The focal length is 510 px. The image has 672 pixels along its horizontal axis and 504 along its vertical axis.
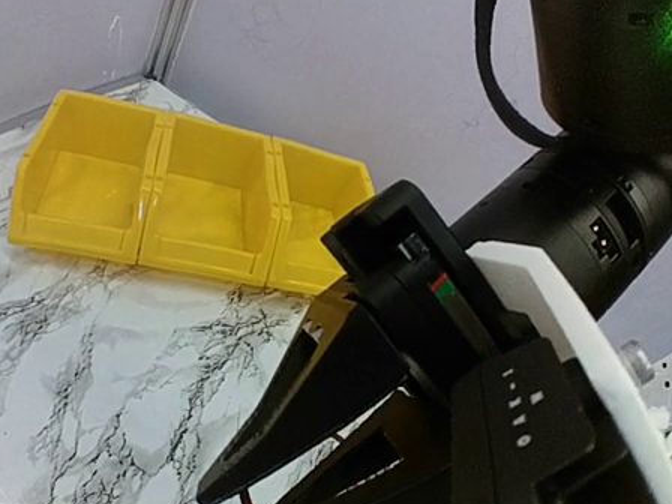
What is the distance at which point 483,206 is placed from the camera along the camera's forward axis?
6.08 inches

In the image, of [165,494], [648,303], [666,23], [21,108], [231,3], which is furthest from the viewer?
[231,3]

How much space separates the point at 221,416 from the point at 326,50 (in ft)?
1.556

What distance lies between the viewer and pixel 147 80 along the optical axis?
2.250 ft

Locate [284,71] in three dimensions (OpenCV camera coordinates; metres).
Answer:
(-0.070, -0.251, 0.671)

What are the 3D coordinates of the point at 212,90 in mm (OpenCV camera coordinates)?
(-186, -247, 730)

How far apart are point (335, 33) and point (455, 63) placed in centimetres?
15.9

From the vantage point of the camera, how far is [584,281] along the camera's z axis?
13.5 centimetres

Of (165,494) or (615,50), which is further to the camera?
(165,494)

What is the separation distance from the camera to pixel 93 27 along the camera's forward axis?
564 mm

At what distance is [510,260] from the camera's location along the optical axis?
4.10 inches

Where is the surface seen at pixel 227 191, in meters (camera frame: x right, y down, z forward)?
(-0.126, -0.071, 0.579)

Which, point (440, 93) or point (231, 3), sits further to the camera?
point (231, 3)

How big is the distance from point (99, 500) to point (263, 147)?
0.383 metres

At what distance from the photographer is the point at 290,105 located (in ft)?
2.274

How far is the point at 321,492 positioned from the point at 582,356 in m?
0.112

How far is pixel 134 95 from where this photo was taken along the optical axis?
64.3 centimetres

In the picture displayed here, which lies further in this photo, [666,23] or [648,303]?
[648,303]

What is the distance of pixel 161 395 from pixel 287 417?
0.933 feet

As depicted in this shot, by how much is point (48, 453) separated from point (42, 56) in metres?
0.465

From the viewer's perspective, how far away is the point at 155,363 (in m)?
0.389

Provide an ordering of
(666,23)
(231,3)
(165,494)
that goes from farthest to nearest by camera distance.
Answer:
(231,3) → (165,494) → (666,23)

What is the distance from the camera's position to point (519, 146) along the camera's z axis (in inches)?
23.20
